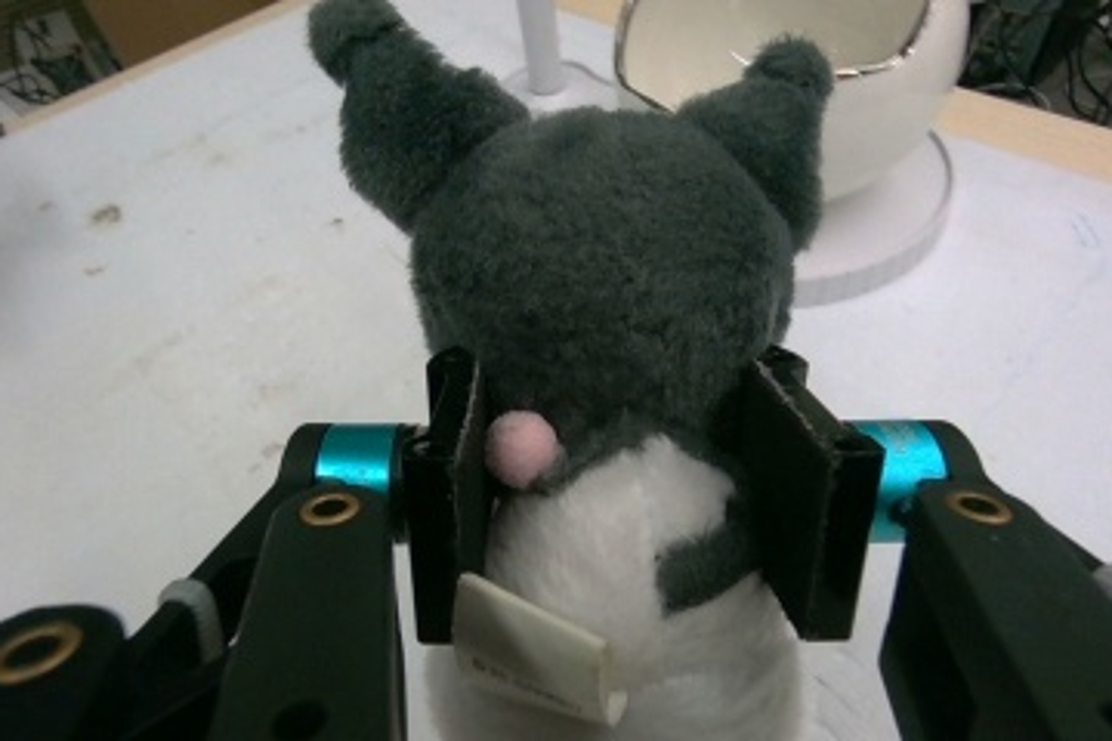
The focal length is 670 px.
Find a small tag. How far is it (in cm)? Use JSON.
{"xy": [532, 659], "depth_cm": 7.0}
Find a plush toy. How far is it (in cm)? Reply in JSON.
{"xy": [610, 226], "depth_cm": 7.4}
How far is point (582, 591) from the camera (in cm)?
7.4
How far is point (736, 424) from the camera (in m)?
0.086
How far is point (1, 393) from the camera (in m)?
0.308
